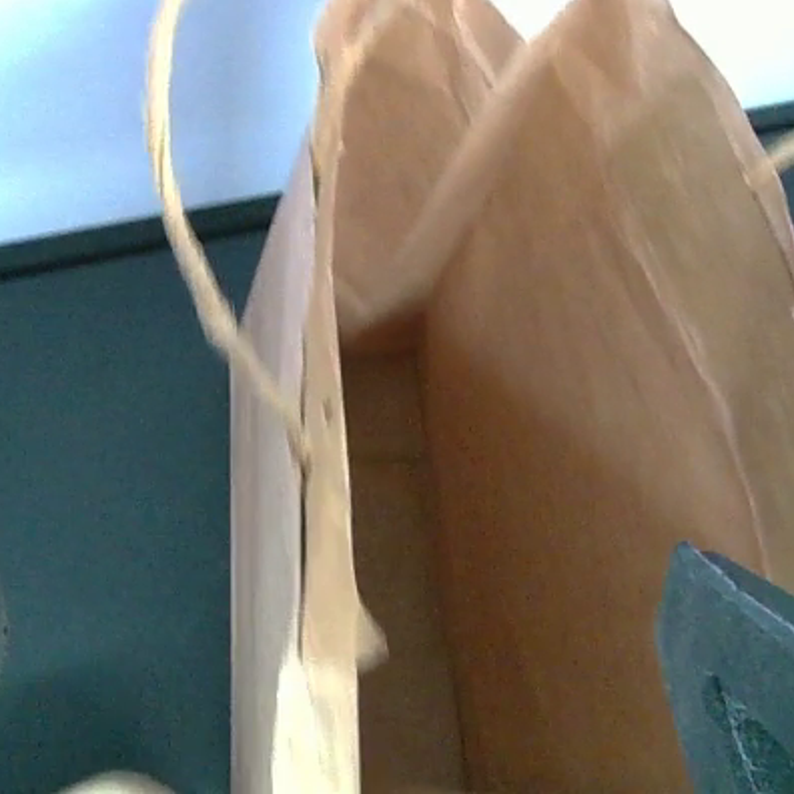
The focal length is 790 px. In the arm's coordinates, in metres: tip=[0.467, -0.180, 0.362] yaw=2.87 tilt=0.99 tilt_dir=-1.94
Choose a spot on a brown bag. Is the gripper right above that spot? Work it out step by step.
Brown bag: at (532, 361)
Where the gripper would land: (284, 653)
Gap right in the picture ≈ 0.108 m
Gap up in the picture ≈ 0.130 m
Picture right, in the arm's axes = (cos(yaw), sin(yaw)) = (cos(2.87), sin(2.87)) = (-0.963, 0.268)
Picture up, in the arm's axes = (-sin(yaw), cos(yaw)) = (-0.268, -0.963)
Move = gap right × picture right + gap up × picture up = 0.108 × (-0.963, 0.268) + 0.130 × (-0.268, -0.963) = (-0.139, -0.096) m
New position = tip + move = (0.467, -0.180) + (-0.139, -0.096) = (0.328, -0.276) m
Distance to move = √((-0.139)² + (-0.096)²) = 0.169 m
Lined up (within 0.02 m)? 0.169 ≥ 0.02, so no
